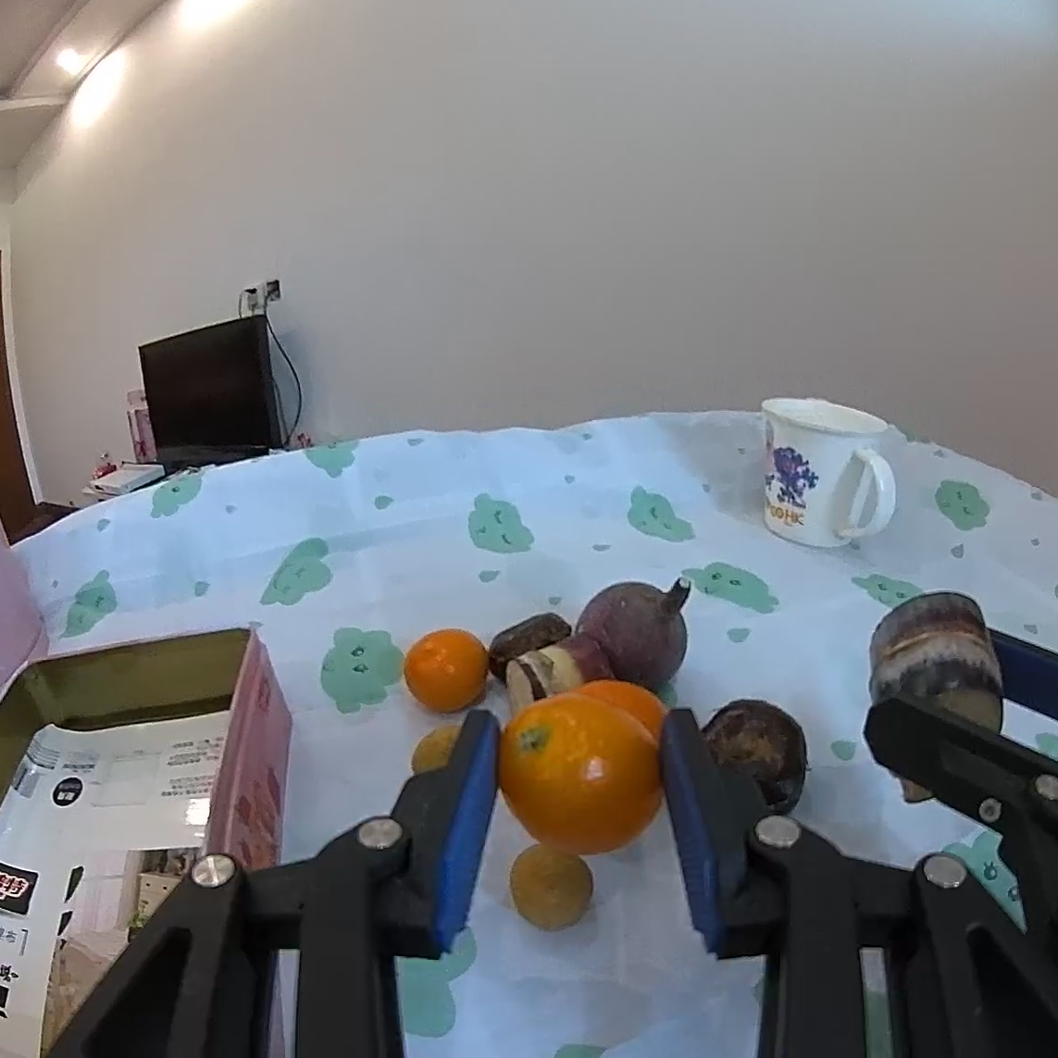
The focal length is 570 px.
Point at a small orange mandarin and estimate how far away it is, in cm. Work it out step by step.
Pixel: (444, 661)
Edges: (404, 671), (487, 671)
Apparent span = 487 − 404 = 83 px
Actual span ≈ 3.6 cm
Depth = focal length × actual span ÷ apparent span = 570 × 3.6 ÷ 83 = 24.7 cm
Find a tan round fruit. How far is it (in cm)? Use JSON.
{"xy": [552, 882], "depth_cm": 14.8}
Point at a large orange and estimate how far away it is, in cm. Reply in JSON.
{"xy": [578, 765], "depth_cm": 10.5}
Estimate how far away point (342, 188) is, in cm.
125.0
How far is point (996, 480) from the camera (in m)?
0.400
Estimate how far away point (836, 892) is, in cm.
6.3
